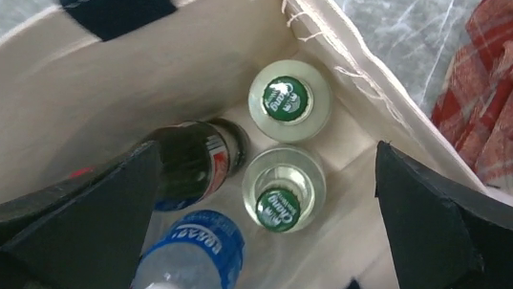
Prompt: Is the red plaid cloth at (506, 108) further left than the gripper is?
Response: no

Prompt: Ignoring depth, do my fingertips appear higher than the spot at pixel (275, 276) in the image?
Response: yes

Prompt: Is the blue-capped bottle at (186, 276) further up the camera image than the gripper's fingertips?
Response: no

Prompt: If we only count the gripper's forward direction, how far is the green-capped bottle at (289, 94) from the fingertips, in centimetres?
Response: 7 centimetres

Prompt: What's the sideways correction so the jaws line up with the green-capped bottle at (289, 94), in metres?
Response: 0.01 metres to the right

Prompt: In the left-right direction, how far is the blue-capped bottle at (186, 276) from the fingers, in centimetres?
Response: 5 centimetres to the left

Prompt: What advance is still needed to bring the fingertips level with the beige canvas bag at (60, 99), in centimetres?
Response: 5 centimetres

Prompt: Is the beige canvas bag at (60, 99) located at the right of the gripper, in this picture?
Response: no

